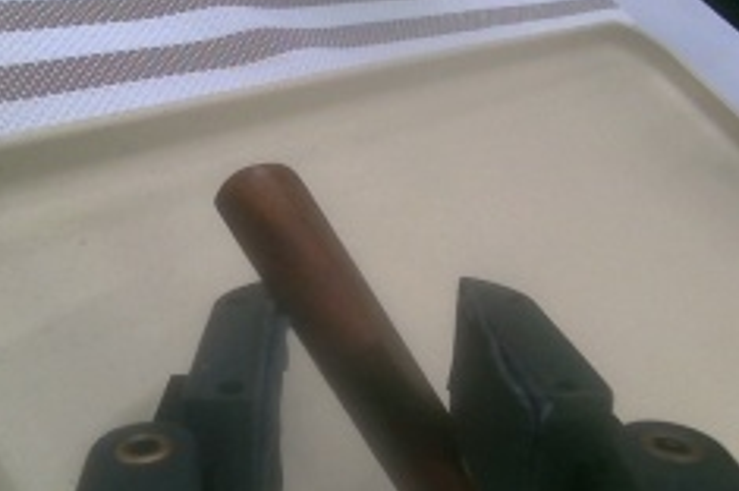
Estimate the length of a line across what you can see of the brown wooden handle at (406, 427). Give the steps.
Real size ~ 1.1 cm
Edge pixels: (372, 449), (441, 406)
Apparent size = sqrt((441 - 372)**2 + (449 - 406)**2) = 81 px
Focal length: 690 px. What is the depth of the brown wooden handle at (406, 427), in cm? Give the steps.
Depth = focal length * real size / apparent size = 690 * 1.1 / 81 = 9.4 cm
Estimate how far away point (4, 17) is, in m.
0.171
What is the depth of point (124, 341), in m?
0.131
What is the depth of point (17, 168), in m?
0.137
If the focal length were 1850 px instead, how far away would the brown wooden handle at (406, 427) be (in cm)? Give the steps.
Depth = focal length * real size / apparent size = 1850 * 1.1 / 81 = 25.1 cm
